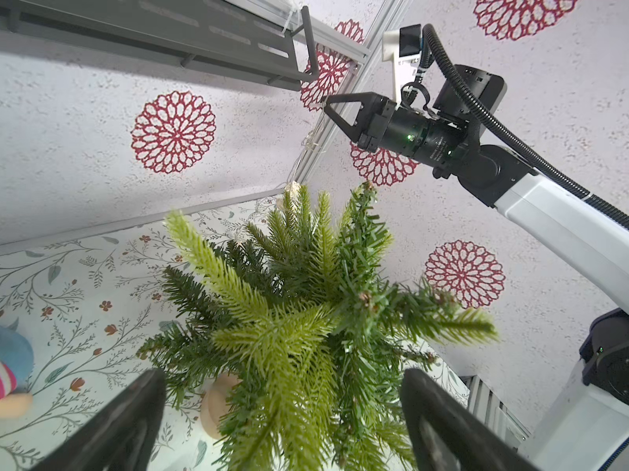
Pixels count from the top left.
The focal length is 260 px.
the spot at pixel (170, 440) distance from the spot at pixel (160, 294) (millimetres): 209
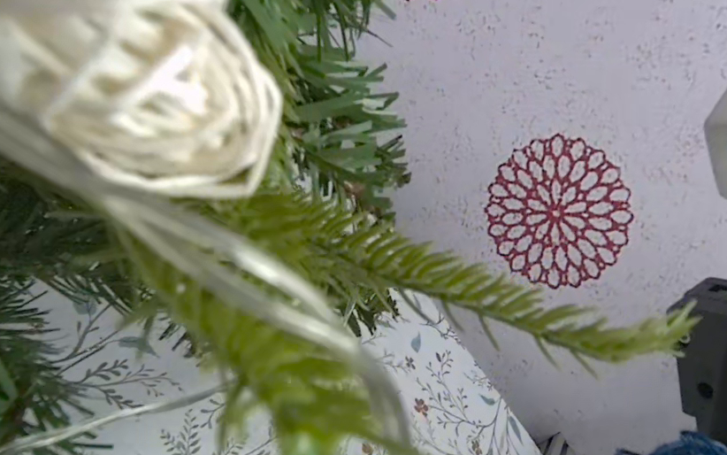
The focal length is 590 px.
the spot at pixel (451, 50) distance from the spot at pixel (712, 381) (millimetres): 613
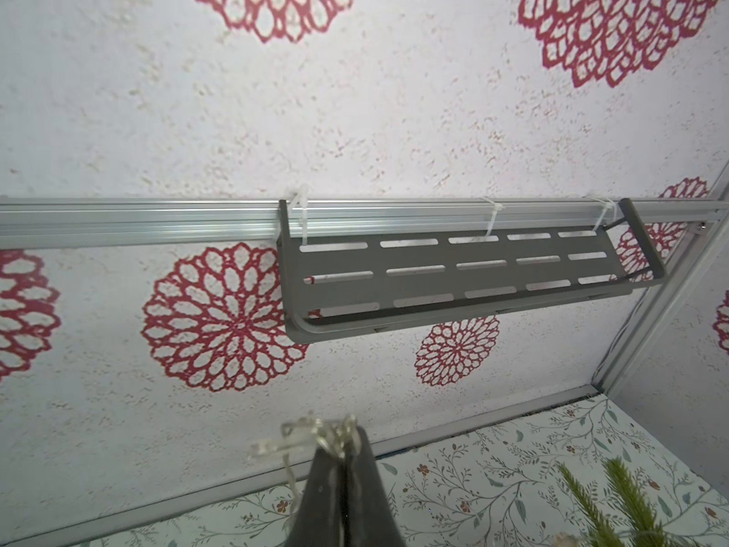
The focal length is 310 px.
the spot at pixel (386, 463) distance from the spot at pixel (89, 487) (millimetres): 454
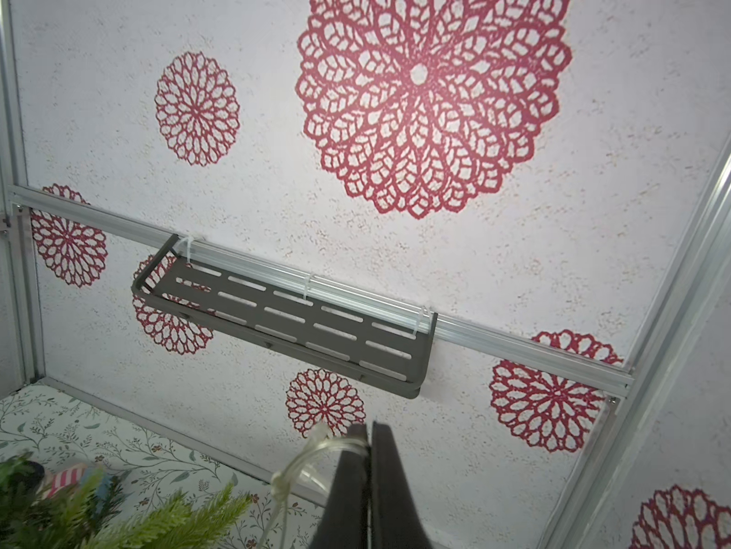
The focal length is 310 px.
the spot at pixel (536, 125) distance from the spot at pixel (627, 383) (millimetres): 365
